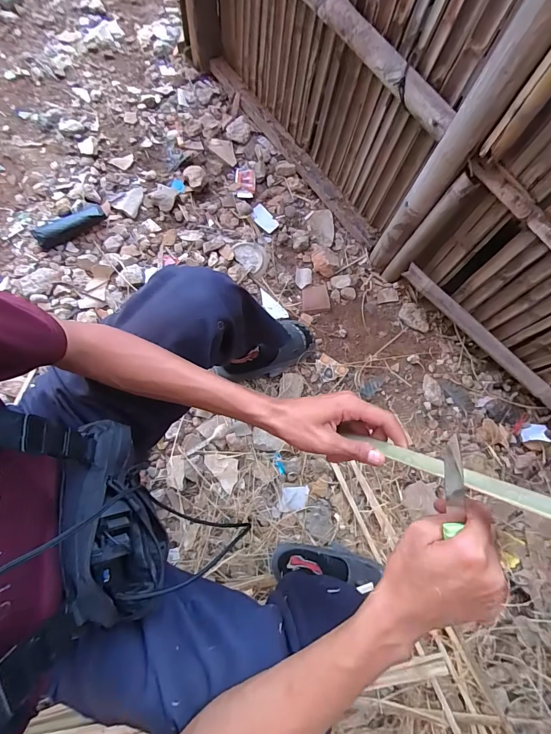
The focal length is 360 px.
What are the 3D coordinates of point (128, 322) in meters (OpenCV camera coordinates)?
(-0.199, -0.061, 0.490)

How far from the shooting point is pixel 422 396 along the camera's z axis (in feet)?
3.53

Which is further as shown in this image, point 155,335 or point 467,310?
point 467,310

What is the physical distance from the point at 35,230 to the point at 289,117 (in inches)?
36.37

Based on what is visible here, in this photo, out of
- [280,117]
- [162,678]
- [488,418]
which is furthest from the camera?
[280,117]

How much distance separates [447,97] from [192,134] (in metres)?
0.89

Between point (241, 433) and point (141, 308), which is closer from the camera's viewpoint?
point (141, 308)

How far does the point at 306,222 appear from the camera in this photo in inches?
49.07

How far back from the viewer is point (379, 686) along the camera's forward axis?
82.9cm

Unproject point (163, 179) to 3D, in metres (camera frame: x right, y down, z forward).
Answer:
(-0.388, -0.647, 1.247)

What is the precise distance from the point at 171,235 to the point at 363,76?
2.295ft

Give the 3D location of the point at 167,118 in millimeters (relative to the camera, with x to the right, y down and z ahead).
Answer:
(-394, -905, 1317)

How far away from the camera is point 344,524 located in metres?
0.95

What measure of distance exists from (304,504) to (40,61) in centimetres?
190.0

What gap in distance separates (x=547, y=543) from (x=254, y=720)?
1002 millimetres

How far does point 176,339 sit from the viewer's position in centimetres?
48.6

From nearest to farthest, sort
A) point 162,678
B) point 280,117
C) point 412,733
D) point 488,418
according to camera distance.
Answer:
1. point 162,678
2. point 412,733
3. point 488,418
4. point 280,117

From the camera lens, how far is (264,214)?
1235 millimetres

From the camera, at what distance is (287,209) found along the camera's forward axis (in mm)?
1269

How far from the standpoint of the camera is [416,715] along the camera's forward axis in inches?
32.89

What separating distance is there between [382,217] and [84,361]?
1.03m

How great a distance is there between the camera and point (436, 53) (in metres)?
0.78

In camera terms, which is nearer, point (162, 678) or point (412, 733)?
point (162, 678)
